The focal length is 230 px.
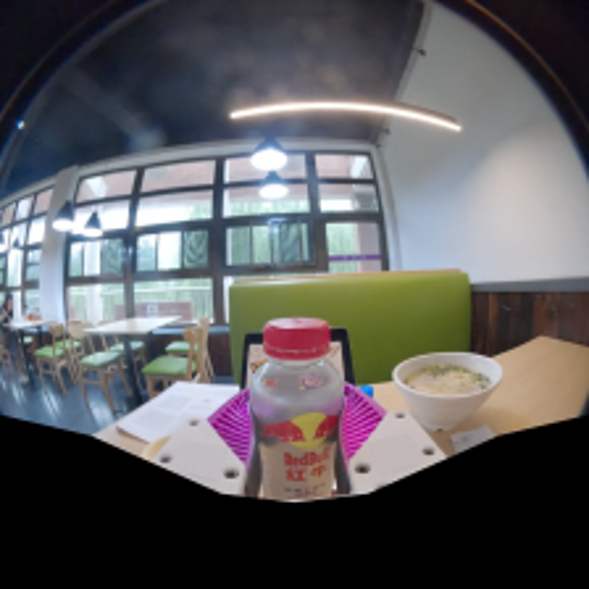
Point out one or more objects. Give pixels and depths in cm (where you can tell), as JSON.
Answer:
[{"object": "clear bottle", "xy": [295, 422]}, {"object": "white bowl", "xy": [445, 387], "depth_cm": 26.9}, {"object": "table", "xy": [540, 390]}]

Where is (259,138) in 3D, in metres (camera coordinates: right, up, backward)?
(-0.520, 2.182, -2.662)

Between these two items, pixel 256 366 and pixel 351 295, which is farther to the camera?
pixel 351 295

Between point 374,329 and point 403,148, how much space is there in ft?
7.001

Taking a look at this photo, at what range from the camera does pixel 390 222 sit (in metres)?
2.781

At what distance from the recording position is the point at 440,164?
52.62 inches

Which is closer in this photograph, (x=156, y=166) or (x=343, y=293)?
(x=343, y=293)

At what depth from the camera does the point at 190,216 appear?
9.180ft

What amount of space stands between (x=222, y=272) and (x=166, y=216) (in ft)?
3.872

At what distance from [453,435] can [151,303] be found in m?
3.387

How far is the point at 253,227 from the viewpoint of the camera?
2899 mm

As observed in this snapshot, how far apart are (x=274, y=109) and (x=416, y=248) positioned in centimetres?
195.6

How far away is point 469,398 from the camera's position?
19.0 centimetres

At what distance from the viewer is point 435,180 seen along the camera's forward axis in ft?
4.918

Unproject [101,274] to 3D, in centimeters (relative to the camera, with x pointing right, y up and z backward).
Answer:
(-291.3, 27.6, -247.0)

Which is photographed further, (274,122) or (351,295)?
(274,122)

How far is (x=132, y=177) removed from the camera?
8.241ft

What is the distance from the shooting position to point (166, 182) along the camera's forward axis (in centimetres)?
269.5
